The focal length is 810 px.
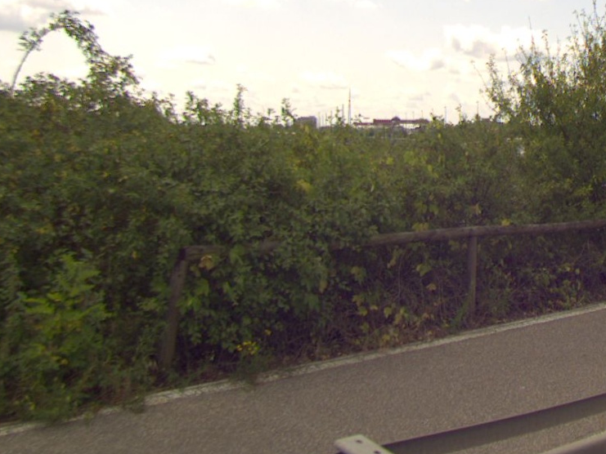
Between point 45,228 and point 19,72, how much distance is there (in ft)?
6.15

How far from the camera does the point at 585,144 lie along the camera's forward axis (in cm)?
860

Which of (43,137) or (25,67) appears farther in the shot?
(25,67)

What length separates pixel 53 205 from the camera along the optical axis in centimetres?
487

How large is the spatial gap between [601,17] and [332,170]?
4.07m

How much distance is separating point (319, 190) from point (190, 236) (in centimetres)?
93

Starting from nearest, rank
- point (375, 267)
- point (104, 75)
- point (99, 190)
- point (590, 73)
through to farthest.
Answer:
point (99, 190) → point (375, 267) → point (104, 75) → point (590, 73)

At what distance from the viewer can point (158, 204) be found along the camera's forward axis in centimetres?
499

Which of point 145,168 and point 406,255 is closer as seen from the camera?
point 145,168

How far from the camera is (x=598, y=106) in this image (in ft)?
25.7

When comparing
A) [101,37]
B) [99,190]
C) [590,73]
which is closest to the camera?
[99,190]

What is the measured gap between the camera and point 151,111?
20.3 ft

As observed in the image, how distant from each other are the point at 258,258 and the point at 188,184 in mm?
612

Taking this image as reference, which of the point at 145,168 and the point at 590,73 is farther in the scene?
the point at 590,73

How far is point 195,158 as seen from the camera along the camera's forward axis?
17.2 feet

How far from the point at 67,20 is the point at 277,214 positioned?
2.62m

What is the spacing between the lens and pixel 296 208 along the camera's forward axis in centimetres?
528

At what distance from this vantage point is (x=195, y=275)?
4932 mm

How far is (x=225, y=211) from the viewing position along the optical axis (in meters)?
5.06

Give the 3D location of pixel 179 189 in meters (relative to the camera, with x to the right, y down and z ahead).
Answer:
(-0.68, -0.21, 4.89)

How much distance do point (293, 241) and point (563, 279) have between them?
131 inches

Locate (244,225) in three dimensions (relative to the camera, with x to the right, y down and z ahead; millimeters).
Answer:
(-325, -13, 5071)

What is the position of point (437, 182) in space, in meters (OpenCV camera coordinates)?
(1.09, -0.34, 6.48)
